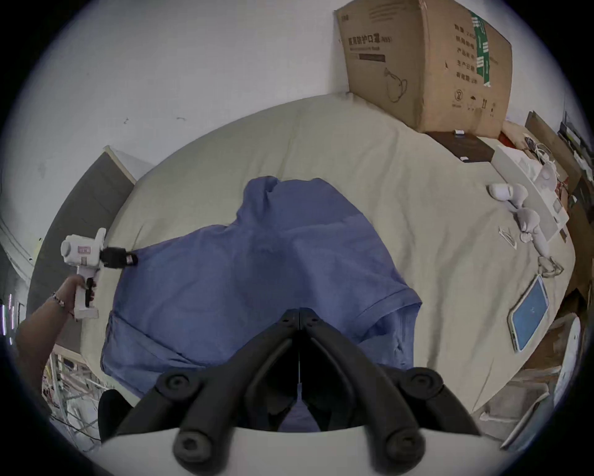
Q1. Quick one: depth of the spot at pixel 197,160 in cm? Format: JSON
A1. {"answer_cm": 57.1}

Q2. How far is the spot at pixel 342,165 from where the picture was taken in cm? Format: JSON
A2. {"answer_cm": 33.6}

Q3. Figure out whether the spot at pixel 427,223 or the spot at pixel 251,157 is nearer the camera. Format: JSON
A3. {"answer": "spot at pixel 427,223"}

